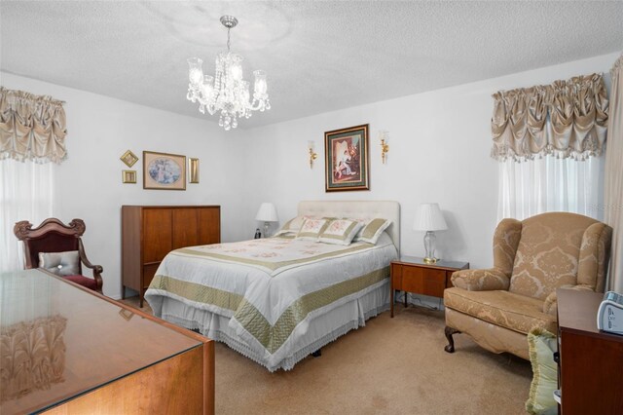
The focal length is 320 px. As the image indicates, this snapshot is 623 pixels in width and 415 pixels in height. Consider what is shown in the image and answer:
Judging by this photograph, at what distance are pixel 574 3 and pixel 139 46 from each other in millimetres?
3184

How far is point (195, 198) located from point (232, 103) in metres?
2.74

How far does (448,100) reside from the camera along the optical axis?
364 cm

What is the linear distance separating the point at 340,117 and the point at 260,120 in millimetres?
1345

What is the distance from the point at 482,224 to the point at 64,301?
355 centimetres

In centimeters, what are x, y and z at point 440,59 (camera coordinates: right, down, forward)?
(118, -135, 293)

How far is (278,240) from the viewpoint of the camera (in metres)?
4.08

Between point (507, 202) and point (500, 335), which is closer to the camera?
point (500, 335)

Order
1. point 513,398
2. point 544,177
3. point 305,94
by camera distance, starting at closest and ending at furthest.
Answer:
point 513,398 < point 544,177 < point 305,94

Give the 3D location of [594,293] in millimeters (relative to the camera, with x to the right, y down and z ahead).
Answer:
(1671, 509, 1890)

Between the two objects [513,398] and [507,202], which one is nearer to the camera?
[513,398]

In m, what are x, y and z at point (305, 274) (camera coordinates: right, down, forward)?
(-0.05, 0.52, 2.51)

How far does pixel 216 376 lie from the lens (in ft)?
7.38

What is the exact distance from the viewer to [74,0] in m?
2.05

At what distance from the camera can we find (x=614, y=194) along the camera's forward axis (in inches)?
94.3

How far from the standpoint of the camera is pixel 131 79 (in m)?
3.38

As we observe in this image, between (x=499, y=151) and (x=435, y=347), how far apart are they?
2.03 meters

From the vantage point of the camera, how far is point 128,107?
4.16m

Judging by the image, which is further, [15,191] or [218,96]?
[15,191]

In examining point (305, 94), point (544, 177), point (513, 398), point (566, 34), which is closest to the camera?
point (513, 398)

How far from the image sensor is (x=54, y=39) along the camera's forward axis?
2543 millimetres

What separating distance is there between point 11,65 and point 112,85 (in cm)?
82

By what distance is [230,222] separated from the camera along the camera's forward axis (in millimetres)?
5453
